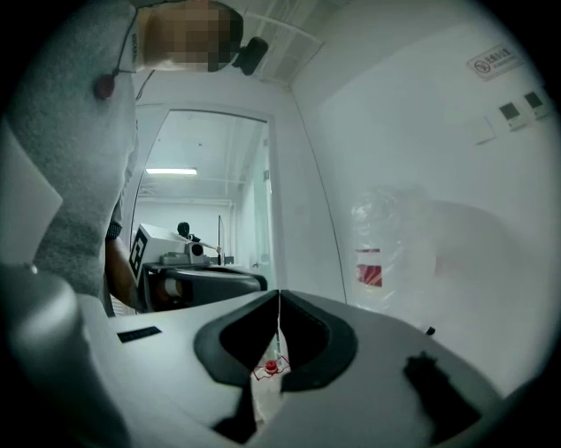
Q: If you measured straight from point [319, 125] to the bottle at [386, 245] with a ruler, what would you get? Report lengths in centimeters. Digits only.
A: 93.2
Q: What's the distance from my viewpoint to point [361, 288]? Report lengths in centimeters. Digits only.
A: 33.5
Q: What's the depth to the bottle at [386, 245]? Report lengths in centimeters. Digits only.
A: 27.3
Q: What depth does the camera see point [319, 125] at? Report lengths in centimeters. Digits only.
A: 80.7
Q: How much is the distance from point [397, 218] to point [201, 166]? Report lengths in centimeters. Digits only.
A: 401.5
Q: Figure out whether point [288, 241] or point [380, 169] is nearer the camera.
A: point [380, 169]
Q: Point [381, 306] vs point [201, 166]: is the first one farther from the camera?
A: No.
